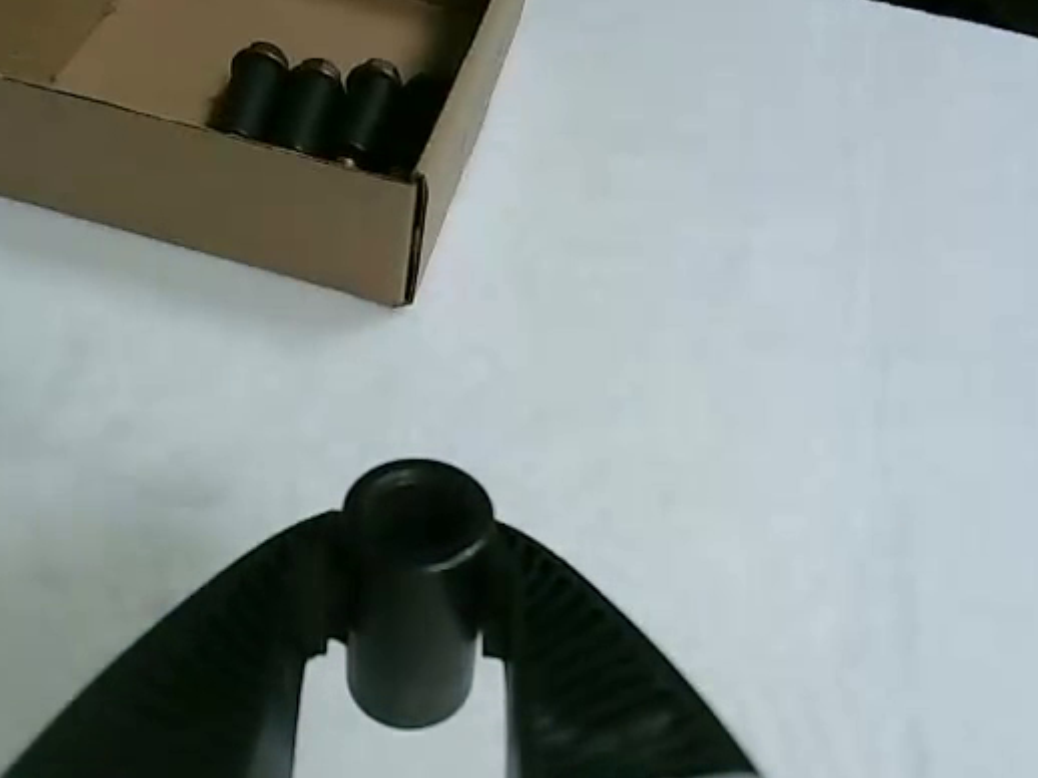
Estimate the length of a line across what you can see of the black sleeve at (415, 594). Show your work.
True size ≈ 1.7 cm
Endpoints: (352, 594), (480, 596)
Apparent size = √((480 − 352)² + (596 − 594)²) = 128 px
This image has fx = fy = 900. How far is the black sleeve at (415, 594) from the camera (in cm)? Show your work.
Distance = focal length × true size ÷ apparent size = 900 × 1.7 ÷ 128 = 12.0 cm
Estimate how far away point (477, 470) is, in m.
0.253
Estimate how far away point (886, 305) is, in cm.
30.3
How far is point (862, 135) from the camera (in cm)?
34.8
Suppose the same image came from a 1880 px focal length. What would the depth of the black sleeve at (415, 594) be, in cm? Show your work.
Distance = focal length × true size ÷ apparent size = 1880 × 1.7 ÷ 128 = 25.0 cm
